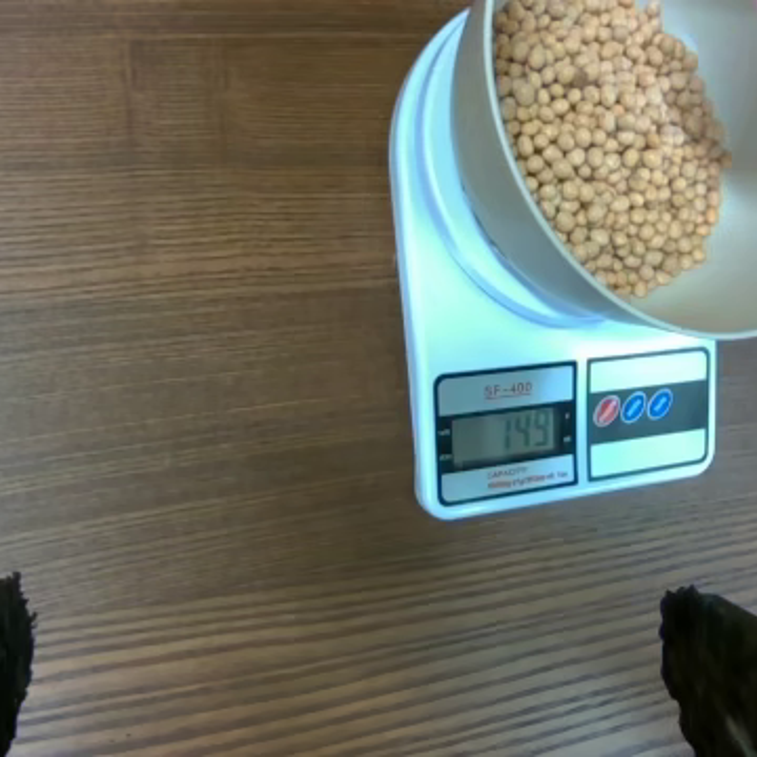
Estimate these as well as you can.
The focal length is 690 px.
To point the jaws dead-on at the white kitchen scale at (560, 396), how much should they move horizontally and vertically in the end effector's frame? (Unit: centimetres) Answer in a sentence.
The gripper should go 8.5 centimetres to the right and 6.3 centimetres down.
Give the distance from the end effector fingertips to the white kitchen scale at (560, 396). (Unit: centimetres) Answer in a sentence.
The white kitchen scale at (560, 396) lies roughly 21.7 centimetres from the fingertips.
